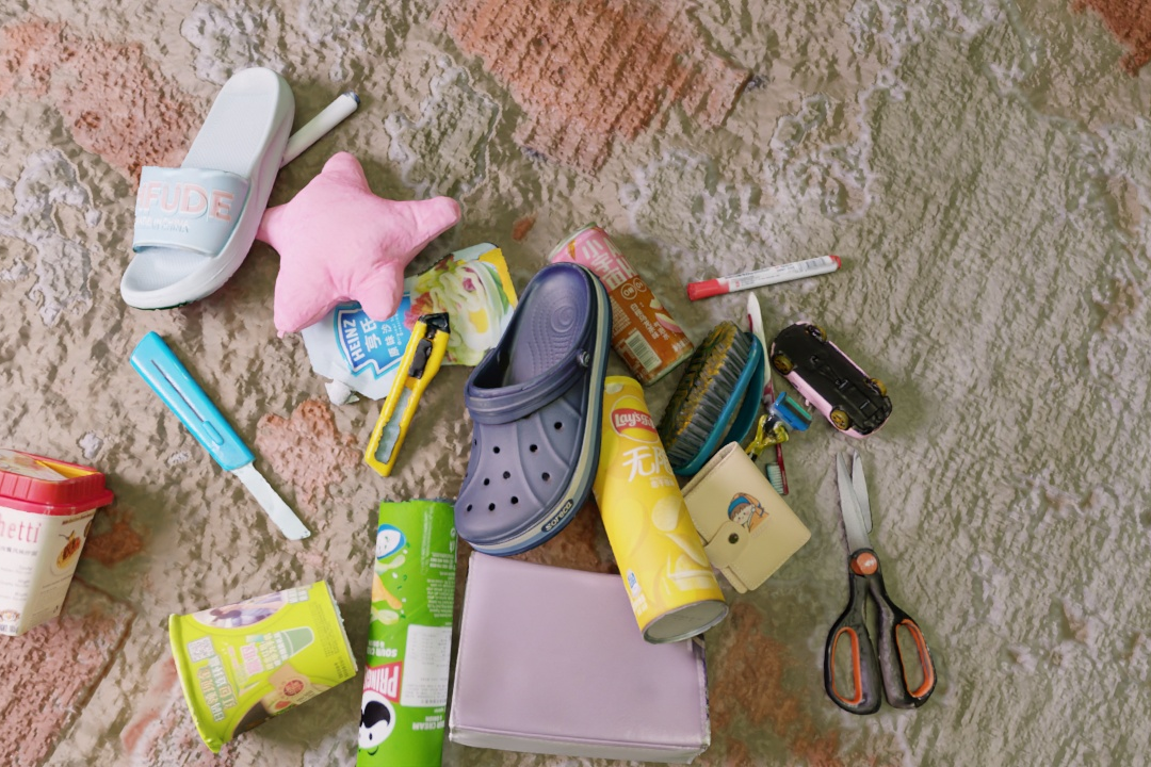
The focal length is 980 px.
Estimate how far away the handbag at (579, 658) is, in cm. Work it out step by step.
Edge pixels: (454, 667), (706, 667)
True span parallel to the image plane ≈ 20.2 cm
Span in the image = 706 − 454 = 252 px
Depth = focal length × true span / span in the image = 980 × 20.2 / 252 = 78.6 cm
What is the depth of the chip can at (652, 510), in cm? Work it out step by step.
Edge pixels: (606, 379), (705, 632)
True span parallel to the image plane ≈ 21.9 cm
Span in the image = √((705 − 606)² + (632 − 379)²) = 272 px
Depth = focal length × true span / span in the image = 980 × 21.9 / 272 = 78.9 cm
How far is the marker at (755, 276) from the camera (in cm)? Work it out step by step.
Edge pixels: (687, 292), (841, 261)
True span parallel to the image plane ≈ 14.5 cm
Span in the image = √((841 − 687)² + (292 − 261)²) = 157 px
Depth = focal length × true span / span in the image = 980 × 14.5 / 157 = 90.5 cm
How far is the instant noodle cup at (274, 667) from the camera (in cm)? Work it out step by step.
Edge pixels: (182, 687), (347, 635)
True span parallel to the image plane ≈ 13.6 cm
Span in the image = √((347 − 182)² + (687 − 635)²) = 173 px
Depth = focal length × true span / span in the image = 980 × 13.6 / 173 = 77.0 cm
